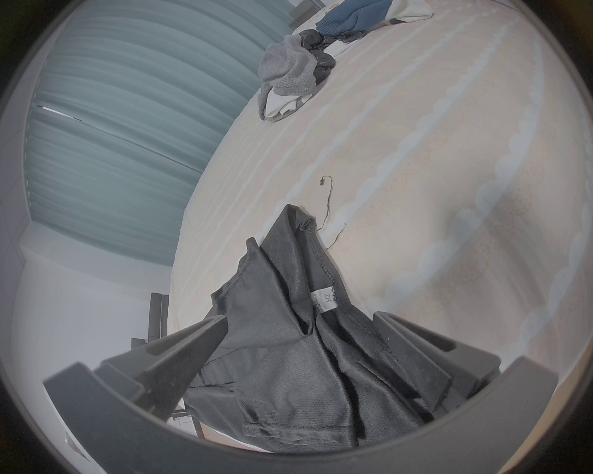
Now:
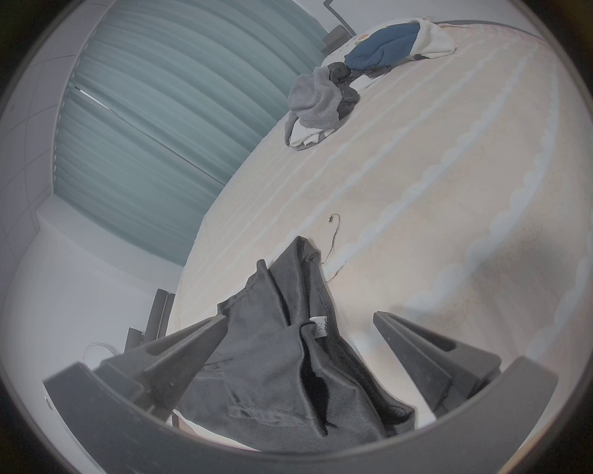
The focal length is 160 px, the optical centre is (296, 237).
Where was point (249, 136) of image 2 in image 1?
[225, 121]
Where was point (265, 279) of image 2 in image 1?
[258, 258]
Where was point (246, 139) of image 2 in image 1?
[222, 124]
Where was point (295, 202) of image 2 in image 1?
[279, 173]
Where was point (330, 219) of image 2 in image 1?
[321, 182]
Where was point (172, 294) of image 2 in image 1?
[167, 295]
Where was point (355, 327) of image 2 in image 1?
[367, 294]
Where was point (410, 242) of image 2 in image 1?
[414, 193]
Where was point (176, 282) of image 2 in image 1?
[168, 283]
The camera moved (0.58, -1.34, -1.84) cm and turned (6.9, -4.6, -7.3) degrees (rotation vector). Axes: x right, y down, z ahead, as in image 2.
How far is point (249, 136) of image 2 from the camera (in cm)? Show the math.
Same point in image 1: (225, 121)
Lens distortion: too large to triangulate
Depth by eye ≈ 120.4 cm
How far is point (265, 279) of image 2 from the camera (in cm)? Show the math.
Same point in image 1: (258, 258)
Lens distortion: small
Corrected for the turn = (258, 258) rotated by (-6.9, 4.6, 7.3) degrees = (267, 273)
Shift in y = 273 − 279 = -6 px, too small to triangulate
Depth by eye ≈ 20.5 cm
